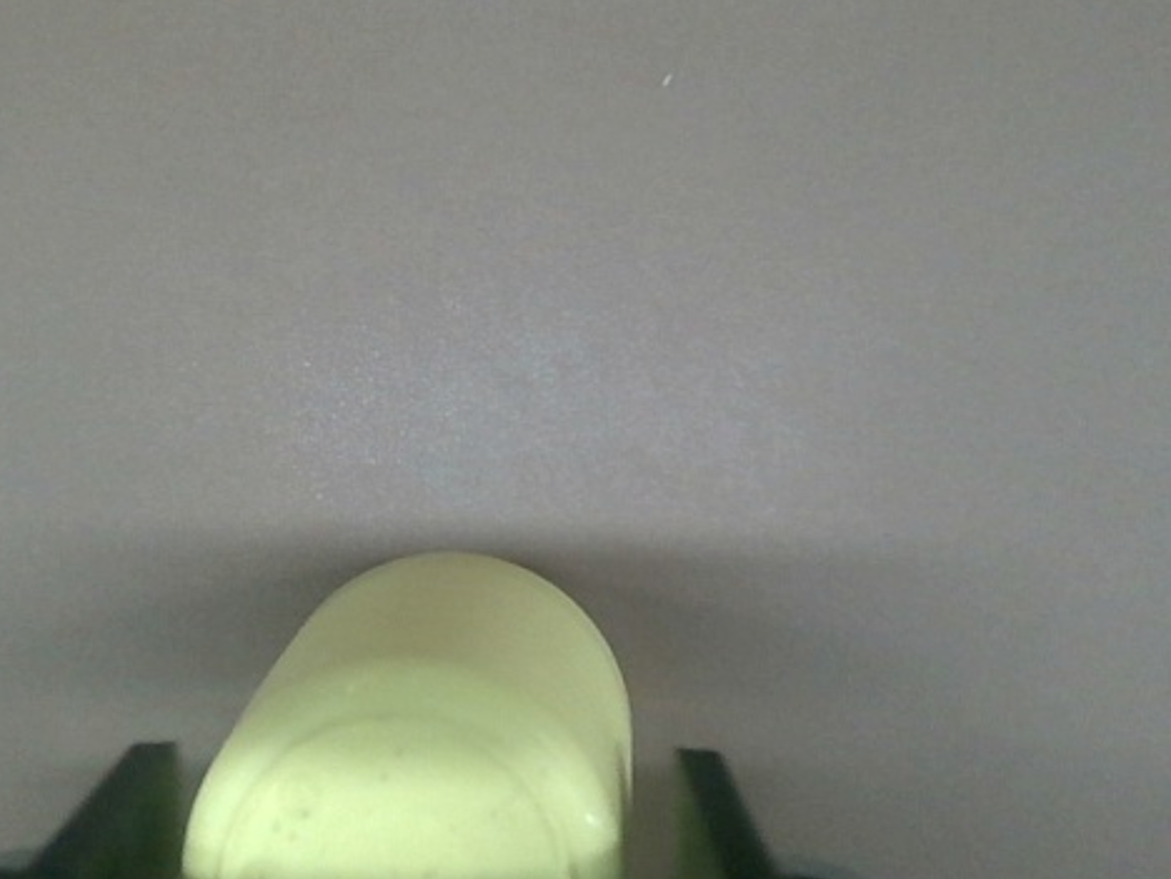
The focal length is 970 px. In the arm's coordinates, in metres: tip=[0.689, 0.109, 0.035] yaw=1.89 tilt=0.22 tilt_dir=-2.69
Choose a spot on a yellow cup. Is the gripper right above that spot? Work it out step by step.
Yellow cup: pixel (409, 807)
Spot straight below the gripper: (435, 784)
Error right in the image: about 0.001 m
Error up in the image: about 0.009 m (as if seen from straight overhead; perspective puts the point's pixel below the landing spot)
Image right, in the arm's axes = (cos(yaw), sin(yaw)) = (cos(1.89), sin(1.89)) = (-0.314, 0.949)
Image up, in the arm's axes = (-sin(yaw), cos(yaw)) = (-0.949, -0.314)
Move = error right * image right + error up * image up = 0.001 * (-0.314, 0.949) + 0.009 * (-0.949, -0.314) = (-0.009, -0.002) m
Target = tip + move = (0.689, 0.109) + (-0.009, -0.002) = (0.680, 0.107) m
Distance to move = sqrt((-0.009)^2 + (-0.002)^2) = 0.009 m
Lined up (within 0.02 m)? 0.009 < 0.02, so yes
